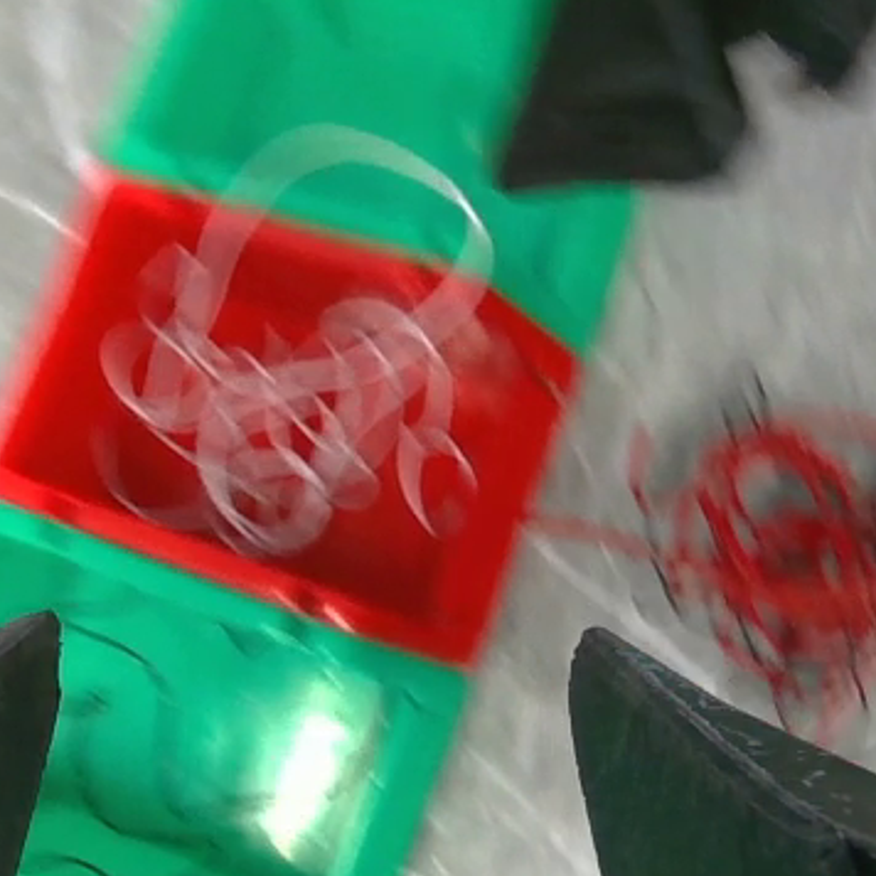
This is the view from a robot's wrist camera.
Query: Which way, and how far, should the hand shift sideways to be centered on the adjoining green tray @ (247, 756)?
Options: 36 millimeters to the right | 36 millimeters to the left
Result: 36 millimeters to the left
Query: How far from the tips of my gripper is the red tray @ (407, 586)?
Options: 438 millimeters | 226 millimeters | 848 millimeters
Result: 226 millimeters
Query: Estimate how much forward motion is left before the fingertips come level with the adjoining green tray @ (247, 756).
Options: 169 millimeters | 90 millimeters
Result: 90 millimeters
